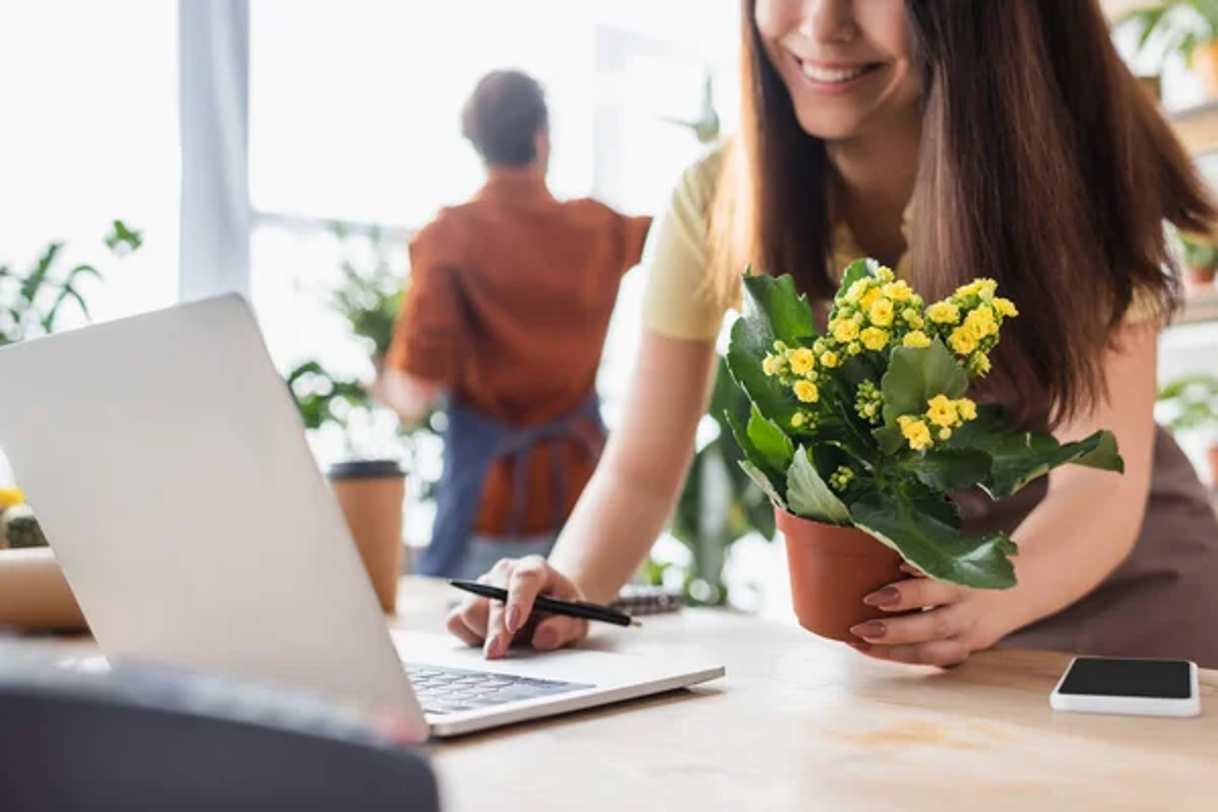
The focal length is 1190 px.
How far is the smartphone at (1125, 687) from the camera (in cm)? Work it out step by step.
Edge pixels: (1050, 694), (1200, 698)
Actual size across the line of sight ≈ 9.2 cm
Apparent size = sqrt((1200 - 1050)^2 + (698 - 694)^2) = 150 px
Depth = focal length * actual size / apparent size = 1190 * 9.2 / 150 = 73.0 cm
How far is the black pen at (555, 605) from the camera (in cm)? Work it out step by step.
Edge pixels: (453, 587), (635, 620)
Actual size across the line of sight ≈ 14.5 cm
Apparent size = sqrt((635 - 453)^2 + (620 - 587)^2) = 185 px
Depth = focal length * actual size / apparent size = 1190 * 14.5 / 185 = 93.3 cm
